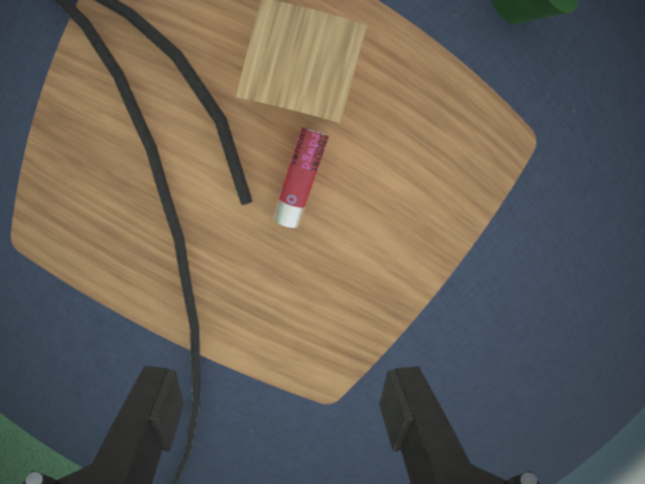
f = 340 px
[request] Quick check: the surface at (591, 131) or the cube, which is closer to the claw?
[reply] Pretty sure it's the cube.
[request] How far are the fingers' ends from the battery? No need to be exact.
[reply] Something like 101 mm.
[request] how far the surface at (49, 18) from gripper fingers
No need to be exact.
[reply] My estimate: 230 mm.
